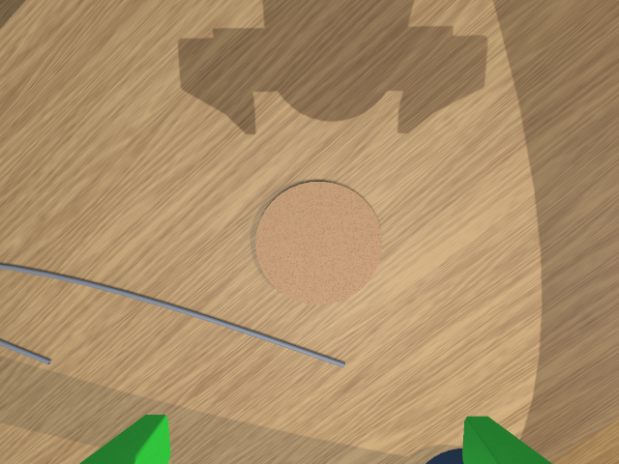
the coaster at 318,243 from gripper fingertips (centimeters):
21.3
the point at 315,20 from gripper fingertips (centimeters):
27.1
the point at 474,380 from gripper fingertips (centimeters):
28.6
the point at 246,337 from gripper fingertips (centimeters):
24.1
